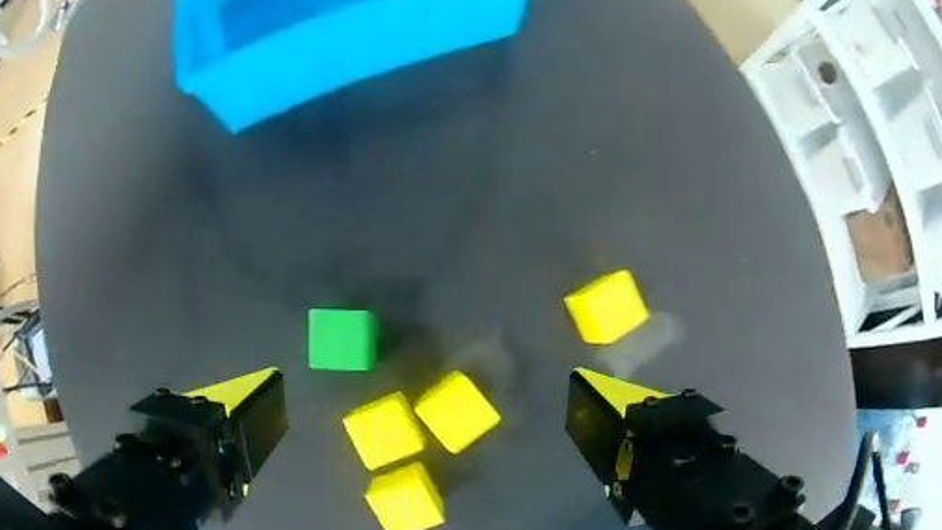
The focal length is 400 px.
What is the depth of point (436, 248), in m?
0.221
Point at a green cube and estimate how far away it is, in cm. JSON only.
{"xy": [341, 339], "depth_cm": 17.9}
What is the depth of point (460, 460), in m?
0.192
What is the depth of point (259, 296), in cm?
21.4
